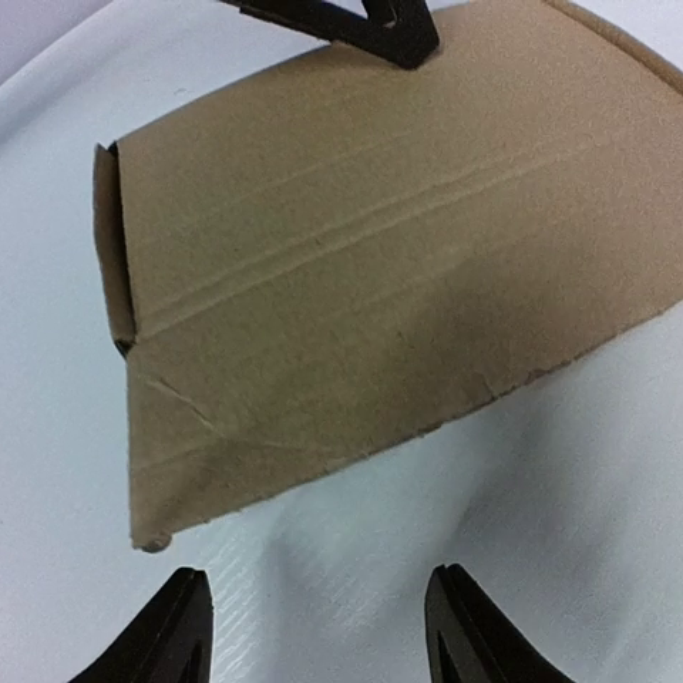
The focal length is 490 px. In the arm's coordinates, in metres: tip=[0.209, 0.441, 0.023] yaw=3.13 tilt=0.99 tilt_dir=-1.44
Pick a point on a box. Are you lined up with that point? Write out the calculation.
Box: pixel (353, 248)
Spot straight below the gripper: (345, 591)
Offset right in the image ~ 0.014 m
Offset up in the image ~ 0.068 m
Image right, in the arm's axes = (cos(yaw), sin(yaw)) = (cos(3.13), sin(3.13)) = (-1.000, 0.012)
Image up, in the arm's axes = (-sin(yaw), cos(yaw)) = (-0.012, -1.000)
Move = offset right * image right + offset up * image up = 0.014 * (-1.000, 0.012) + 0.068 * (-0.012, -1.000) = (-0.015, -0.068) m
New position = tip + move = (0.209, 0.441) + (-0.015, -0.068) = (0.194, 0.373) m
Length of the move = sqrt((-0.015)**2 + (-0.068)**2) = 0.070 m
Lined up (within 0.02 m)? 0.070 >= 0.02, so no
